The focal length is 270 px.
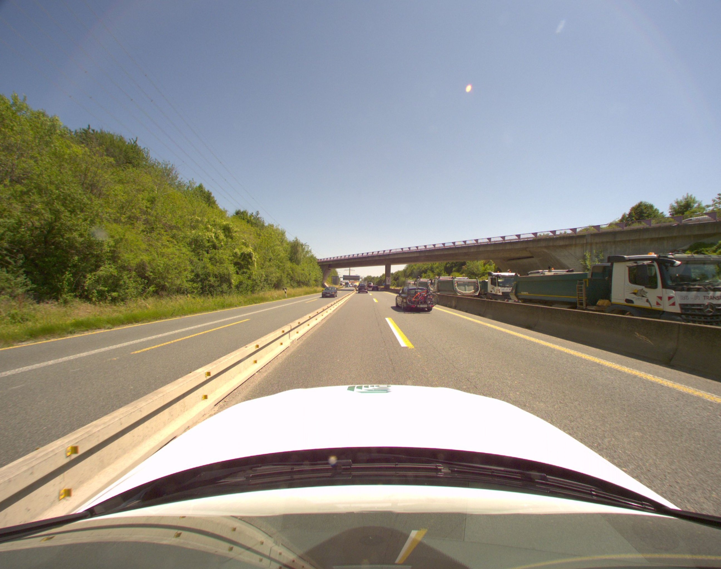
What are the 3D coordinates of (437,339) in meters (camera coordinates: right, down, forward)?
(2.02, 1.55, 7.53)

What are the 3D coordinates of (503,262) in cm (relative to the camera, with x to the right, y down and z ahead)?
(2746, -398, 5359)

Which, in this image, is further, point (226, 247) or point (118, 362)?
point (226, 247)

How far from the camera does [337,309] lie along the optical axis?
54.8 ft

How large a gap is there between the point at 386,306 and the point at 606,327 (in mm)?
13644

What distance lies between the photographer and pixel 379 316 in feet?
42.1

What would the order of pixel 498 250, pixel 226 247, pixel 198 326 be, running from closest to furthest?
pixel 198 326
pixel 226 247
pixel 498 250

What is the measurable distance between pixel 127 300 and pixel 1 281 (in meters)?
4.91

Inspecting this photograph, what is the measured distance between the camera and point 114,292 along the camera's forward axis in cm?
1420

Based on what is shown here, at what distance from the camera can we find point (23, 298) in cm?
1012

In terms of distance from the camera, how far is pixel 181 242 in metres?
21.9

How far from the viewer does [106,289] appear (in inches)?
534

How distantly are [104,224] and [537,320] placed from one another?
2000cm

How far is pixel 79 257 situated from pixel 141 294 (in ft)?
12.8

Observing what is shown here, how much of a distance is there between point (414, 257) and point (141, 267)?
183 feet

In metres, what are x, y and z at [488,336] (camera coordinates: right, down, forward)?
(3.54, 1.52, 7.77)

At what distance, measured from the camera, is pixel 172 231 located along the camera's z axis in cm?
2289

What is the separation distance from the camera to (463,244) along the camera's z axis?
167ft

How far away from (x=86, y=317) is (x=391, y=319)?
11.8 meters

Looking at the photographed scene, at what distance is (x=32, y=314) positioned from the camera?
31.6 feet

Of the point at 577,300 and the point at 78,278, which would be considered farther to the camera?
the point at 78,278

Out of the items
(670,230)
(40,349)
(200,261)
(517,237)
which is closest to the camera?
(40,349)

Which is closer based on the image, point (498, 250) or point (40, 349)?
point (40, 349)
